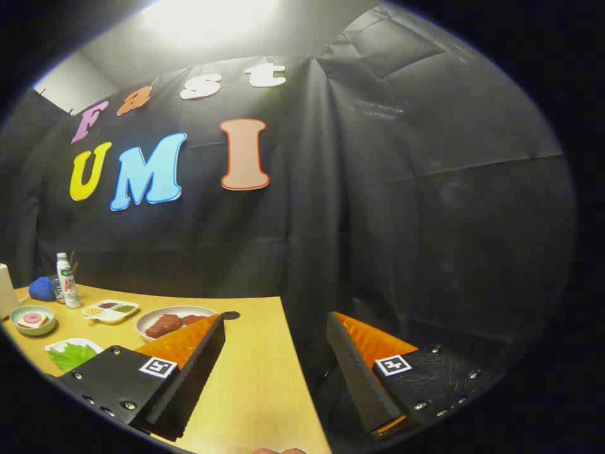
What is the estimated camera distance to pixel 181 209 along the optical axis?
559 mm

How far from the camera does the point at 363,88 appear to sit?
471 millimetres

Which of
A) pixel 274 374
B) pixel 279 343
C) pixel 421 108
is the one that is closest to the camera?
pixel 274 374

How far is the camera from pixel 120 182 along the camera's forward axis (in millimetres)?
514

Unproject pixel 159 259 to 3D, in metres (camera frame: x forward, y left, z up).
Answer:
(0.542, 0.459, -0.117)

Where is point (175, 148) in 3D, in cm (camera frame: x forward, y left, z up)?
(55.4, 41.8, 31.3)

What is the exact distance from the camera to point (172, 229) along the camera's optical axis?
1.815ft

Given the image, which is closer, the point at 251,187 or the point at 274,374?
the point at 274,374

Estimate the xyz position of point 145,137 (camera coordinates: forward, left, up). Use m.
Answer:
(0.536, 0.570, 0.402)

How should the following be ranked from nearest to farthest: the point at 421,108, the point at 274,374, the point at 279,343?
1. the point at 274,374
2. the point at 279,343
3. the point at 421,108

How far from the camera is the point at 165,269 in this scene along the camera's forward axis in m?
0.546

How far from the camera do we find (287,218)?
0.609 meters

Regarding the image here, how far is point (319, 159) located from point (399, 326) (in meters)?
0.655

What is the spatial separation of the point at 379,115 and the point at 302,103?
23.8cm

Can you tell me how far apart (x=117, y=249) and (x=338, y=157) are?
835 millimetres

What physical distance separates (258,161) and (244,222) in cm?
22.3

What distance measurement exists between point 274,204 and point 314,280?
0.284 metres

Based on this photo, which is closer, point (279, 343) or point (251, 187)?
point (279, 343)

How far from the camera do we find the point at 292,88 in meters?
0.532

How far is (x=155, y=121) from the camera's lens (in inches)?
21.36

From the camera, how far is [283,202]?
2.006 ft

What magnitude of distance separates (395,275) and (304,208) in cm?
35.9
